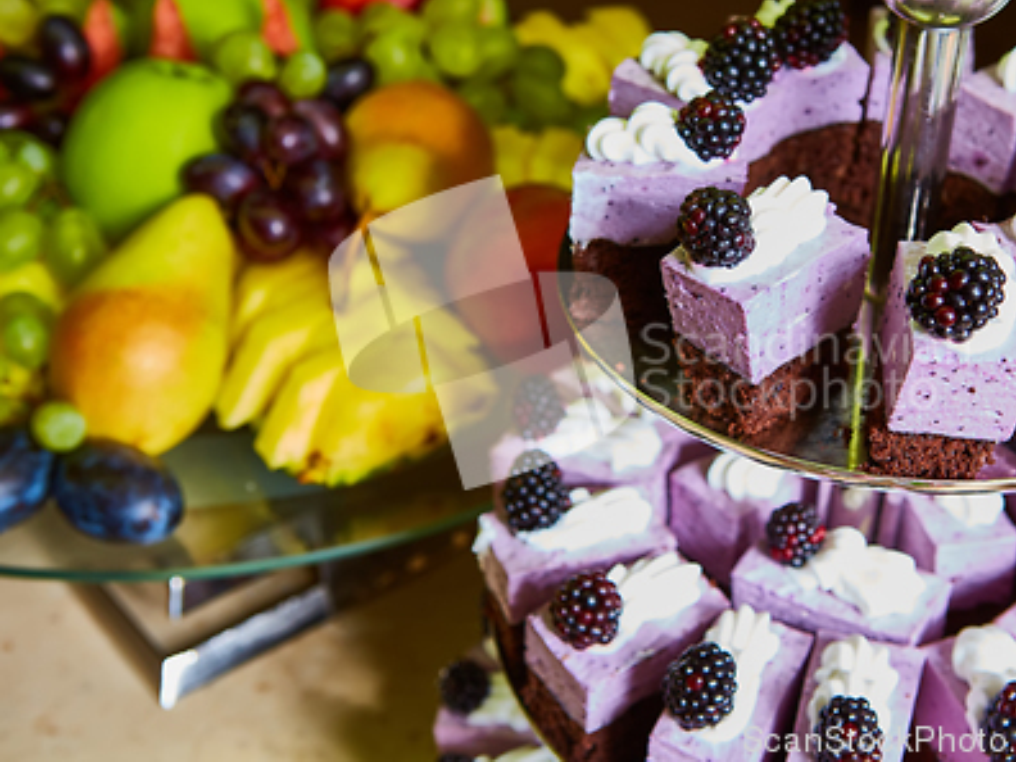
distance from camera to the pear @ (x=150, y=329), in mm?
619 millimetres
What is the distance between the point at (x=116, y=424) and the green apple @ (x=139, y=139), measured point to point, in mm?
112 millimetres
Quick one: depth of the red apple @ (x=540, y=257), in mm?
635 millimetres
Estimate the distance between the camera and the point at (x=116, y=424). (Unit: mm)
623 millimetres
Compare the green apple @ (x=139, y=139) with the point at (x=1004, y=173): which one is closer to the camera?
The point at (x=1004, y=173)
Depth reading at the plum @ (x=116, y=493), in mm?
612 millimetres
